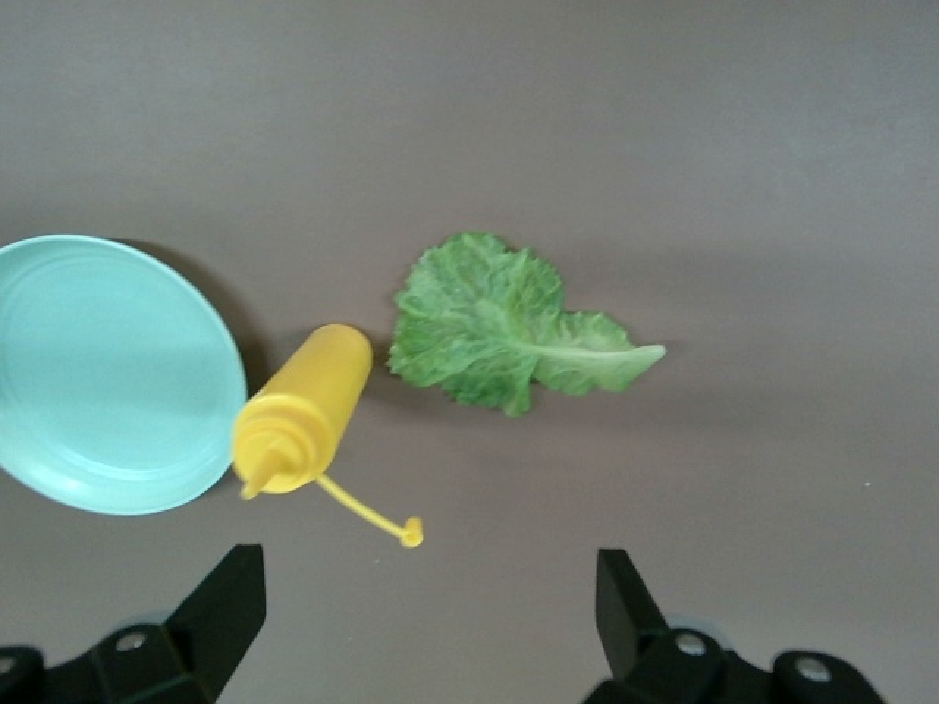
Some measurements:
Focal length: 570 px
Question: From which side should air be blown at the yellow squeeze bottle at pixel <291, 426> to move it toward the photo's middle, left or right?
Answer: Left.

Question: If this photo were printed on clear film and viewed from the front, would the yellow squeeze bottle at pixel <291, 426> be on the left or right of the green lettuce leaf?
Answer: Left.

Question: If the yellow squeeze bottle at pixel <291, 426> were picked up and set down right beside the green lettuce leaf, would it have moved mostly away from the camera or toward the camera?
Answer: Away from the camera.

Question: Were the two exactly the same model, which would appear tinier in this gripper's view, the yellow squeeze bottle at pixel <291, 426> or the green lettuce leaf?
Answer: The green lettuce leaf.

